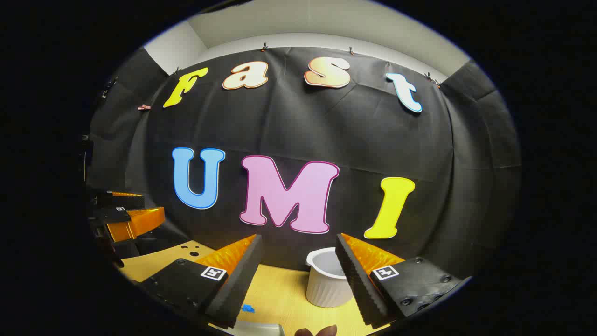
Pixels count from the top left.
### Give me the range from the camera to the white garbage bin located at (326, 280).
28.2 cm.

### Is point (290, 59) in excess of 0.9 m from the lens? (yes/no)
No.

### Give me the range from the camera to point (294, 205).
51.8 cm.

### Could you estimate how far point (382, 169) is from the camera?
46.9 cm.

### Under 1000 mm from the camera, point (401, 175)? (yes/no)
Yes.

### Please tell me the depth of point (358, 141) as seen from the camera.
47.3 cm.

